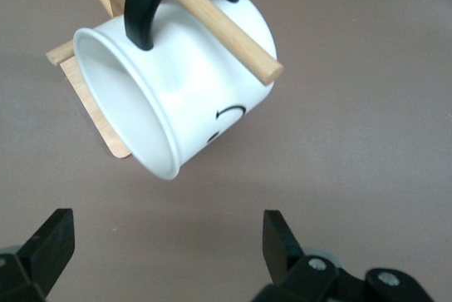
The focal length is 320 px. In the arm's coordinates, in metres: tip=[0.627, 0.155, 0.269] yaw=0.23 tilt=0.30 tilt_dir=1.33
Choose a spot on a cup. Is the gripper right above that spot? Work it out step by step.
Cup: pixel (168, 87)
Spot straight below the gripper: (154, 188)
Gap right in the picture ~ -0.002 m
Gap up in the picture ~ 0.067 m
Picture right, in the arm's axes = (cos(yaw), sin(yaw)) = (cos(0.23), sin(0.23)) = (0.974, 0.228)
Picture up, in the arm's axes = (-sin(yaw), cos(yaw)) = (-0.228, 0.974)
Move = gap right * picture right + gap up * picture up = -0.002 * (0.974, 0.228) + 0.067 * (-0.228, 0.974) = (-0.017, 0.065) m
New position = tip + move = (0.627, 0.155) + (-0.017, 0.065) = (0.610, 0.220) m
Distance to move = sqrt((-0.017)**2 + 0.065**2) = 0.067 m
Lined up (within 0.02 m)? 0.067 >= 0.02, so no
